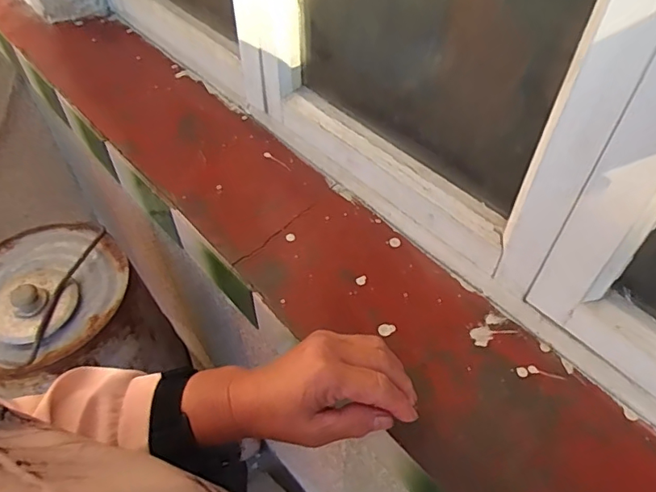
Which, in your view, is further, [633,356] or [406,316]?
[406,316]

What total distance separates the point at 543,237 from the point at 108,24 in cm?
73.0

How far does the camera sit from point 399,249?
0.537 metres

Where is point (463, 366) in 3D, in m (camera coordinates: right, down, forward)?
(0.120, 0.107, 0.455)

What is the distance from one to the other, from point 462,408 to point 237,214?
30.5cm

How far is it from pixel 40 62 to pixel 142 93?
0.573 ft

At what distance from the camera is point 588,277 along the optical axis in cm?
39.5

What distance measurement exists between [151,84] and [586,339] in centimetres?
61.9

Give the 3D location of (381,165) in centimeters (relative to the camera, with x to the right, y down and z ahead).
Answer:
(5.4, -8.2, 52.6)

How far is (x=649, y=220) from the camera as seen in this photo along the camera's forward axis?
0.338 m

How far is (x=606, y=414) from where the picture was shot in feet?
1.385

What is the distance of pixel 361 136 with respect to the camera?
53.6 centimetres

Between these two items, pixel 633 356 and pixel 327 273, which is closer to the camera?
pixel 633 356

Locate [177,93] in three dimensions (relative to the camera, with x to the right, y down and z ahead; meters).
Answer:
(-0.203, -0.205, 0.704)

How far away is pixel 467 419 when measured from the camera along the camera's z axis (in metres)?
0.426

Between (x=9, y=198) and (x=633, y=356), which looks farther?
(x=9, y=198)

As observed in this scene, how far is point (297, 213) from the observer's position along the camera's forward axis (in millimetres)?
565

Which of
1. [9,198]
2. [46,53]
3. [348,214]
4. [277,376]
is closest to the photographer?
[277,376]

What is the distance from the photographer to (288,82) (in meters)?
0.580

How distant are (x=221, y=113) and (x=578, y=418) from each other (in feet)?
1.752

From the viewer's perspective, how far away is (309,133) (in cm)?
58.8

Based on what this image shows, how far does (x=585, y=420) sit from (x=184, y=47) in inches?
25.49

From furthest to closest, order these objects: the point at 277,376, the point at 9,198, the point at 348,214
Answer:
the point at 9,198 → the point at 348,214 → the point at 277,376
